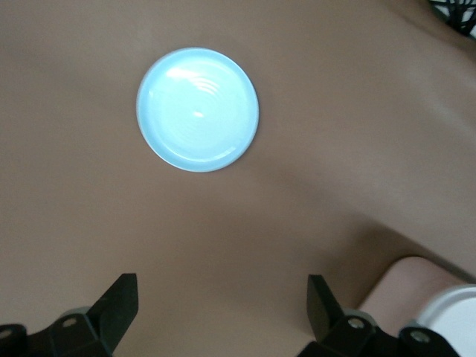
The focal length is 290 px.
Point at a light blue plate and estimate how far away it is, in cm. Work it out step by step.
Location: (197, 100)
Edges: (197, 48), (197, 171)
Size in the image = 171 - 48 = 123 px
True size ≈ 18.6 cm
Depth = focal length · true size / size in the image = 290 · 18.6 / 123 = 43.9 cm
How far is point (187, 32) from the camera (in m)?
0.434
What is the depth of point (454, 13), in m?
0.414
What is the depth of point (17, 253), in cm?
51.4
